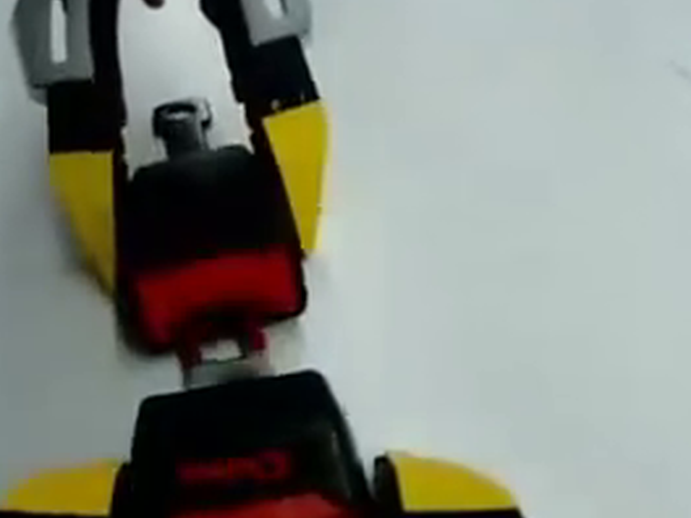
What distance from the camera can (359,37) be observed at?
0.33 metres

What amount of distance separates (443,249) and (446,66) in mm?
156

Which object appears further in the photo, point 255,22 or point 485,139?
point 485,139

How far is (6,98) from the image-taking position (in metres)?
0.29

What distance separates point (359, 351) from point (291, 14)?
0.346 ft

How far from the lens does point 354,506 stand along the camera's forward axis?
0.10 m

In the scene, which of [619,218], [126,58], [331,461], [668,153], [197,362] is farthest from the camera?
[126,58]

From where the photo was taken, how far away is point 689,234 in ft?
0.66

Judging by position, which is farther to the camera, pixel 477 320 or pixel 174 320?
pixel 477 320

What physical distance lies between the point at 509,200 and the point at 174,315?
0.14 m

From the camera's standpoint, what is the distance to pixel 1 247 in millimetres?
187

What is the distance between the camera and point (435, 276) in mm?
183

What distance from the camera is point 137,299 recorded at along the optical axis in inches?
5.61

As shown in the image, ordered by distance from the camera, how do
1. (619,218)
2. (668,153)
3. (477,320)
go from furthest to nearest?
(668,153), (619,218), (477,320)

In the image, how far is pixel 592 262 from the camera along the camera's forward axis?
0.617 ft

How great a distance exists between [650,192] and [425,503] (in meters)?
0.19

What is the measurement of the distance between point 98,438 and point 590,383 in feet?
0.47

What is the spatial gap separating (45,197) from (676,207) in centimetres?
27.8

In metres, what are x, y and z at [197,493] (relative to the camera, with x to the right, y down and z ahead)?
(-0.027, 0.047, 0.100)

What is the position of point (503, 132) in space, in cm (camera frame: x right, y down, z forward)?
(7.7, -5.8, 25.0)

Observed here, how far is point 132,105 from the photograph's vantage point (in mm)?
271

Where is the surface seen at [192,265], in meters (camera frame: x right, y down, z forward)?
(-0.040, 0.002, 0.141)

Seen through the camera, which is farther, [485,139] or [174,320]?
[485,139]
